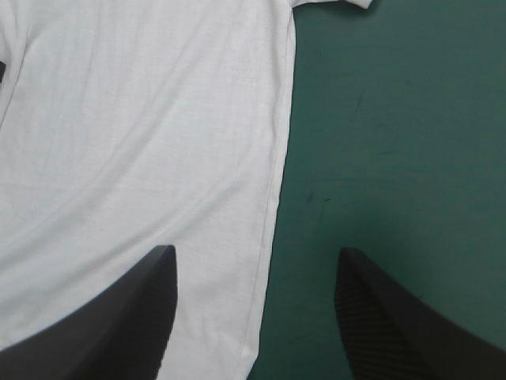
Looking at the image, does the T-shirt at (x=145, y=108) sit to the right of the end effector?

Nope

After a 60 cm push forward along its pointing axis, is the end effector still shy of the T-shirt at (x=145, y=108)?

Nope

